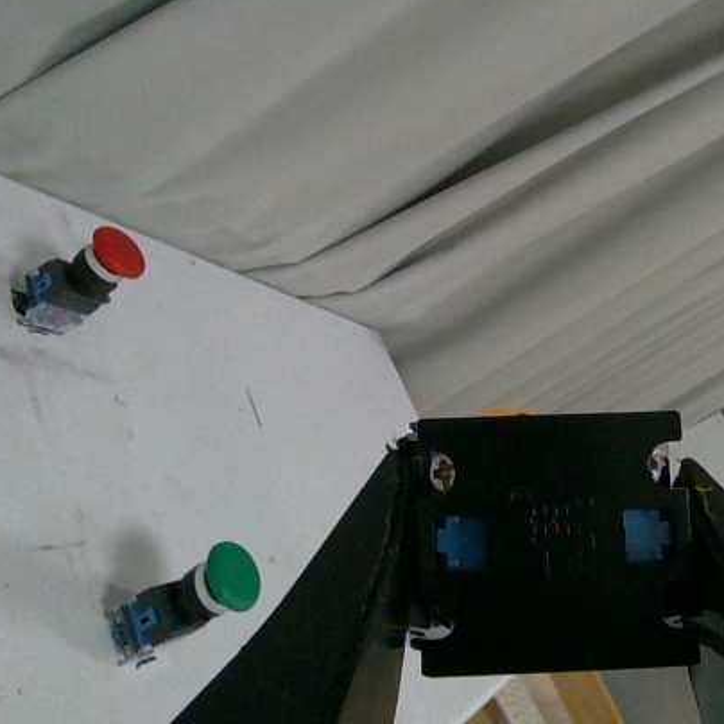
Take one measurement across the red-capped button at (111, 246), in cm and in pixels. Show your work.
Actual size ≈ 3.7 cm
Edges: (95, 230), (139, 275)
Size in the image = √((139 - 95)² + (275 - 230)²) = 63 px
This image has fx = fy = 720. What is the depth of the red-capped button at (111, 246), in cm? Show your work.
Depth = focal length × actual size / size in the image = 720 × 3.7 / 63 = 42.3 cm
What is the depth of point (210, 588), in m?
0.371
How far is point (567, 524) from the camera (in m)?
0.088
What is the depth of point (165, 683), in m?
0.393
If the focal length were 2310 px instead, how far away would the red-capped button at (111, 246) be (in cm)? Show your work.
Depth = focal length × actual size / size in the image = 2310 × 3.7 / 63 = 135.7 cm
